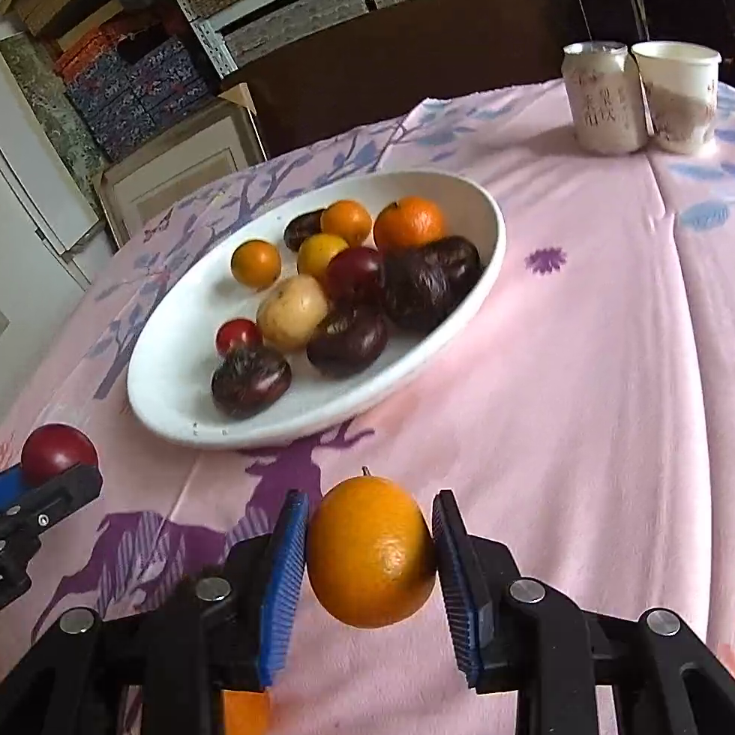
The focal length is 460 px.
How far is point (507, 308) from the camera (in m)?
0.236
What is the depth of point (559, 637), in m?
0.061
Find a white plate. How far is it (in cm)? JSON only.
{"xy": [175, 358], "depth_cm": 30.5}
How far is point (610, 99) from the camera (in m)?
0.267
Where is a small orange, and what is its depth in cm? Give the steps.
Location: (254, 262)
Edges: (246, 285), (266, 242)
Size in the image = √((266 - 246)² + (285 - 242)²) = 47 px
Real size ≈ 3.4 cm
Distance from the camera = focal length × real size / size in the image = 460 × 3.4 / 47 = 33.3 cm
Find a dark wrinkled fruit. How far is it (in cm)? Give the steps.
Location: (250, 378)
Edges: (219, 409), (278, 351)
Size in the image = √((278 - 219)² + (409 - 351)²) = 83 px
Real size ≈ 4.3 cm
Distance from the camera = focal length × real size / size in the image = 460 × 4.3 / 83 = 23.8 cm
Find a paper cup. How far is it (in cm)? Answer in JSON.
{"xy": [679, 73], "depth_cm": 21.7}
